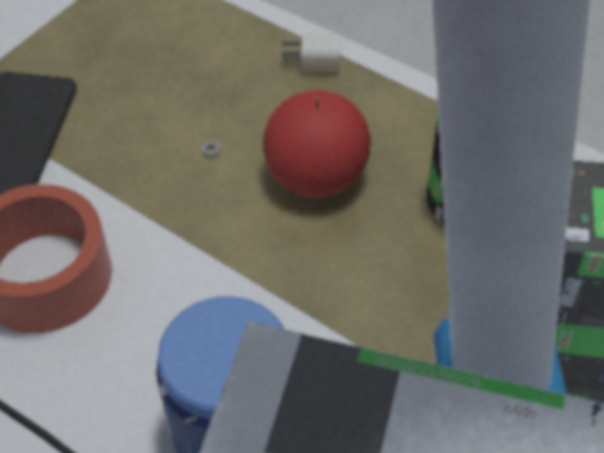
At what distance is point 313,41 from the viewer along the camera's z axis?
0.84 metres

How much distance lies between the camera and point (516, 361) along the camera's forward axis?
0.45 meters

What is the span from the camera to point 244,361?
342mm

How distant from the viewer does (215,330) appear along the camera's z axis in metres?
0.58

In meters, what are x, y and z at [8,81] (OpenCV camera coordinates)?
(-0.253, -0.125, 0.842)

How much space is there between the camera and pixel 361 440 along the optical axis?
1.061ft

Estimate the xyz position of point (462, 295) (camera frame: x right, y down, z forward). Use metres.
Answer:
(0.068, 0.030, 0.423)

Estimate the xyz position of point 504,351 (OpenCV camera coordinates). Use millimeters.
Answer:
(90, 56, 441)

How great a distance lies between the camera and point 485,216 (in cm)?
36.7

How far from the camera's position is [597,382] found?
0.63m

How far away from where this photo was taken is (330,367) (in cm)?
34.0

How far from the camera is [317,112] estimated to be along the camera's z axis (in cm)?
72.2
